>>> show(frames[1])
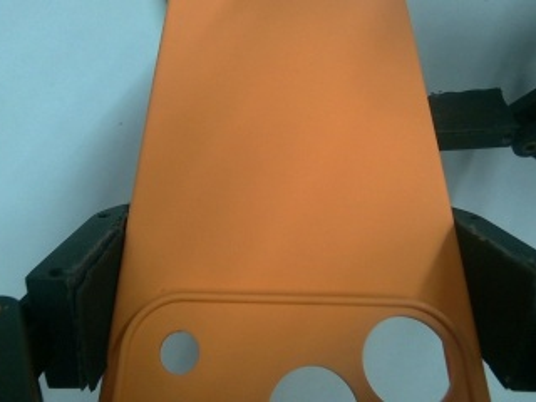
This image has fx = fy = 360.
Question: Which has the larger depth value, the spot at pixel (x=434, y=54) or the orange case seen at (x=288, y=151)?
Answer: the spot at pixel (x=434, y=54)

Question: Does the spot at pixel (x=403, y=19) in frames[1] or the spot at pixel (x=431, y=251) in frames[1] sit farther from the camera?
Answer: the spot at pixel (x=403, y=19) in frames[1]

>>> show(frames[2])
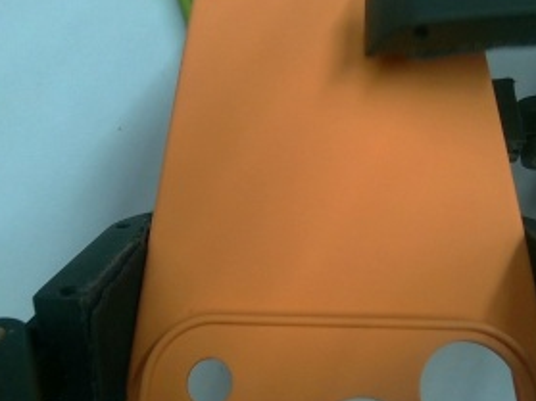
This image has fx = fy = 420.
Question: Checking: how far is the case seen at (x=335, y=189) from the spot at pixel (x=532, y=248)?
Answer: 37 mm

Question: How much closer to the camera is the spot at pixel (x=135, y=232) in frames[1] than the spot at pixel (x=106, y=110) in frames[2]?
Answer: 106 mm

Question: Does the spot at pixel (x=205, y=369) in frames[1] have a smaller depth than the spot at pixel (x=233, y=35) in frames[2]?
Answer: yes

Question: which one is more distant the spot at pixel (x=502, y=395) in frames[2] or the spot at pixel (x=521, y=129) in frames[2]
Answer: the spot at pixel (x=502, y=395) in frames[2]

